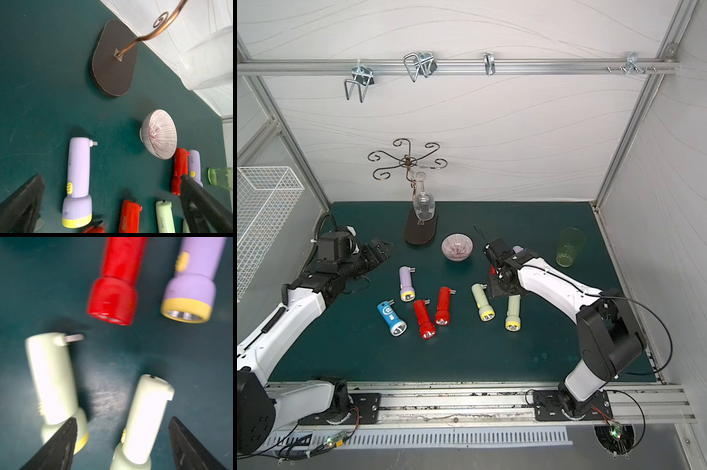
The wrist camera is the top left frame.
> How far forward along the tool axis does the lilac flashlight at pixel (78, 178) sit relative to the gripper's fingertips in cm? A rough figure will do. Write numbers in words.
nine centimetres
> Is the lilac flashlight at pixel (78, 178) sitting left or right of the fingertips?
left
